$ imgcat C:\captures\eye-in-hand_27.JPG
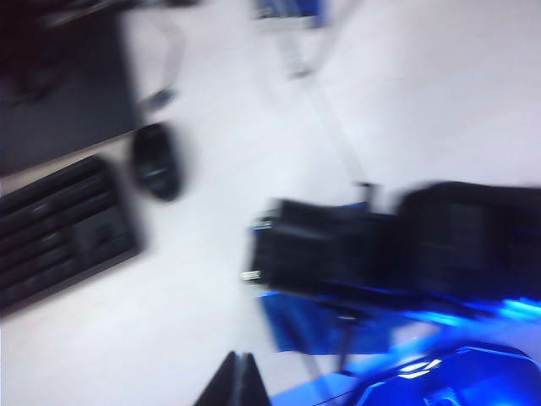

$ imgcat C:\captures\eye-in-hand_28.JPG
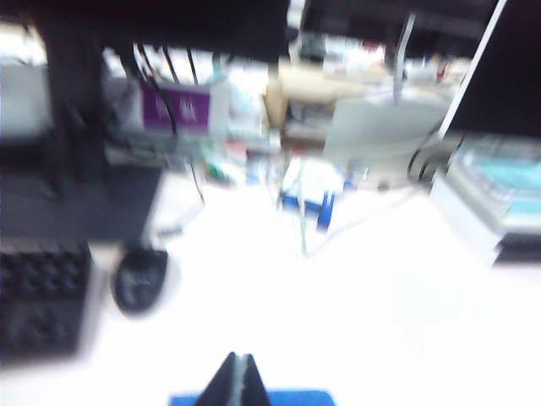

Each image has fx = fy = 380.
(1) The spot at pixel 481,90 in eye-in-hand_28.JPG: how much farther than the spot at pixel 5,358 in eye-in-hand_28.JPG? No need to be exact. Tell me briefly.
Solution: 20 cm.
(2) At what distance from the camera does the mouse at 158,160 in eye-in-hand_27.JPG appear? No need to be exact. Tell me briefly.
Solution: About 47 cm from the camera.
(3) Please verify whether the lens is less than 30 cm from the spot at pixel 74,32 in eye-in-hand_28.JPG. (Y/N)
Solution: N
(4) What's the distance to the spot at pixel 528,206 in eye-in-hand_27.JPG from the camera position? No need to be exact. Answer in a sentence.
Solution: It's roughly 17 cm from the lens.
